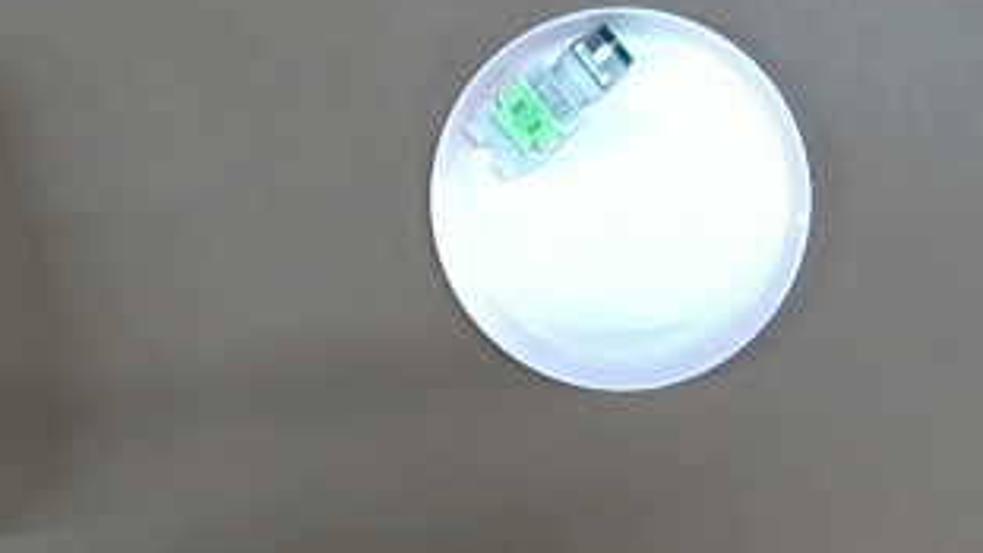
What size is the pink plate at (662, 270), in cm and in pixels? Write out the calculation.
Real size ≈ 18.6 cm
Edges: (621, 7), (621, 390)
Size in the image = 390 − 7 = 383 px
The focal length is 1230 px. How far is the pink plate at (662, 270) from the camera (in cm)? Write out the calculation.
Distance = focal length × real size ÷ size in the image = 1230 × 18.6 ÷ 383 = 59.7 cm
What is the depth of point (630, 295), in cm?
61.6
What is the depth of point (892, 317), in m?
0.616
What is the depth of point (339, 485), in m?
0.641
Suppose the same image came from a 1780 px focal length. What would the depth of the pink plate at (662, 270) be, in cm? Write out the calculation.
Distance = focal length × real size ÷ size in the image = 1780 × 18.6 ÷ 383 = 86.4 cm
